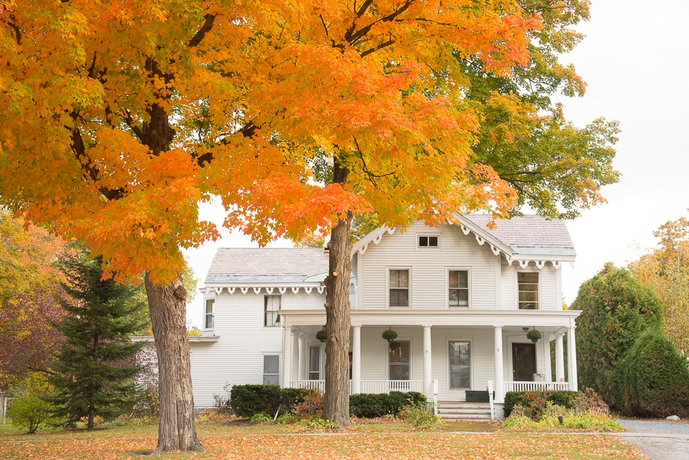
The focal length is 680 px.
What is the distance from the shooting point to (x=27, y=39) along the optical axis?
33.7 ft

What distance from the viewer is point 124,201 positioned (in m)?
10.9

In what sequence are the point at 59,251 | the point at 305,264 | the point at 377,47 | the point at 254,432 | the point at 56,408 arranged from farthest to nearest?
the point at 59,251
the point at 305,264
the point at 56,408
the point at 254,432
the point at 377,47

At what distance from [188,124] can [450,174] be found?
590cm

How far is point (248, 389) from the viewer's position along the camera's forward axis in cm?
2453

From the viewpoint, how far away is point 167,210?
11273 mm

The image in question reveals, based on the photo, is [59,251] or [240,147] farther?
[59,251]

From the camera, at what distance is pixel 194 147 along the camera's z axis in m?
13.7

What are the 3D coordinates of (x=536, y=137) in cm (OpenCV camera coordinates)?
(600, -290, 2134)

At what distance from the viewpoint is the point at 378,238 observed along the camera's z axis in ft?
86.5

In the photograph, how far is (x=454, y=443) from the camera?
14648 millimetres

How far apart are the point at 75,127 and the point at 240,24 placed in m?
3.48

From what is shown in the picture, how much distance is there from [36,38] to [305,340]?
20.5 meters

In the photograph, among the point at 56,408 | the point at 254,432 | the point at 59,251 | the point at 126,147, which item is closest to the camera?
the point at 126,147

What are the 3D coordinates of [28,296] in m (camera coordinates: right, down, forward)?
(-13.14, 2.78, 28.45)

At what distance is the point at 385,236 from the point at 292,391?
693 centimetres

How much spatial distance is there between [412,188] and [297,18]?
16.7 ft

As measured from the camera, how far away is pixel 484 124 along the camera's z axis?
781 inches

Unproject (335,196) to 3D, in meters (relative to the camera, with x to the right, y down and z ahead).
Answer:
(-0.16, -0.63, 12.87)

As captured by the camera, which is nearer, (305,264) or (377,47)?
(377,47)

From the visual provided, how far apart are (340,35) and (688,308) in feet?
70.3

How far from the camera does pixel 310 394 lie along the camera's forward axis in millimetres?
22391

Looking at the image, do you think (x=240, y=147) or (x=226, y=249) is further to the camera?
(x=226, y=249)
